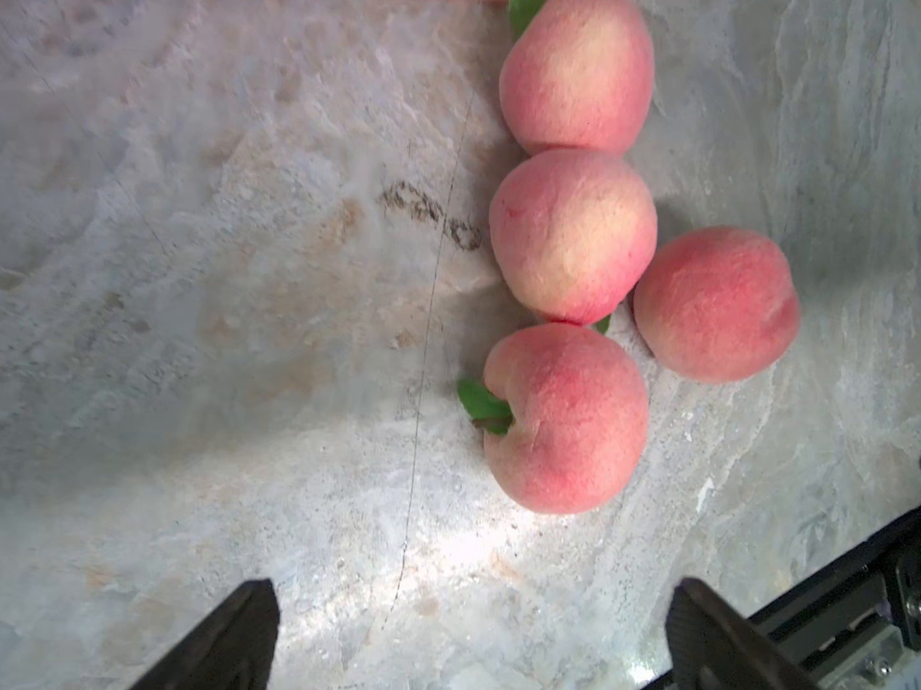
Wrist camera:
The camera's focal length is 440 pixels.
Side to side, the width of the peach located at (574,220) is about 7.4 centimeters.
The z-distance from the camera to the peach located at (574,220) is 18.0 centimeters.
